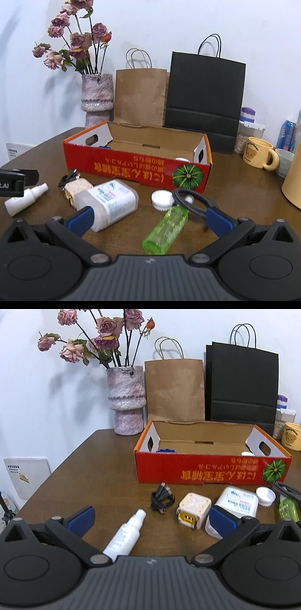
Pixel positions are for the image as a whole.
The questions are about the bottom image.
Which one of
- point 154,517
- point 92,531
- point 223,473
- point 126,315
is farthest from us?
point 126,315

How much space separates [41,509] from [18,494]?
3.512ft

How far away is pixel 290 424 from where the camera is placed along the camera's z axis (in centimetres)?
52.0

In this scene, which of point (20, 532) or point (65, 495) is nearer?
point (20, 532)

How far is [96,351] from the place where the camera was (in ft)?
1.69

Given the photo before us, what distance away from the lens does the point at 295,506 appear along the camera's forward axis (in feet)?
0.72

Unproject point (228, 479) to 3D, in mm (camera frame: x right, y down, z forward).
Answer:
(157, 40, 334)

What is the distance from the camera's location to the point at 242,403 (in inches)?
20.75

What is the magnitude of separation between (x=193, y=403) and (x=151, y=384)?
0.535 feet

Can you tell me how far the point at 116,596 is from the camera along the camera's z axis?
0.04m

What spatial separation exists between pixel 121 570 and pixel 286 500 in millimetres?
315

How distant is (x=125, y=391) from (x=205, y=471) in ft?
1.22

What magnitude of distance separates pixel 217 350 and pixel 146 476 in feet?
1.50

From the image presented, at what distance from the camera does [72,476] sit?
0.40 meters

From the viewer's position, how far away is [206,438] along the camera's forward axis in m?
0.54

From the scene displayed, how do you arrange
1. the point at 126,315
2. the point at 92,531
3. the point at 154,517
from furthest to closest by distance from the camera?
the point at 126,315 > the point at 154,517 > the point at 92,531

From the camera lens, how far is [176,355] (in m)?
0.58

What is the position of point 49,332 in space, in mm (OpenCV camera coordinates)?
(-458, -575, 558)

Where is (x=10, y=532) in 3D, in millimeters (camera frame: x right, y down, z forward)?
(-73, 38, 66)

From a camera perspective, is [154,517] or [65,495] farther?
[65,495]

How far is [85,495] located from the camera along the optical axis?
33.5 centimetres

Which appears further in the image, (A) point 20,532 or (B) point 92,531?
(B) point 92,531

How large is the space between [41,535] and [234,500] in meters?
0.24
